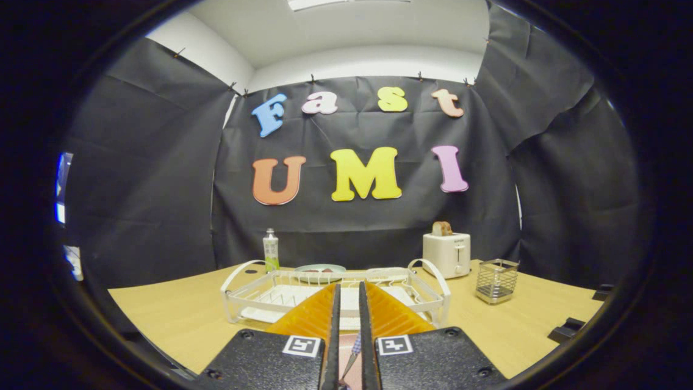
farther from camera (the point at (280, 83) vs the point at (285, 279)):
The point at (280, 83)
the point at (357, 97) camera range:
112 cm
closer to viewer the point at (289, 237) vs the point at (264, 151):
The point at (289, 237)
